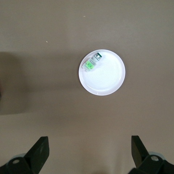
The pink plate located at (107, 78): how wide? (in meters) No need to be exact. 0.19 m or so.
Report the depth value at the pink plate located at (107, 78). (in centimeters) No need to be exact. Estimated at 58 cm.
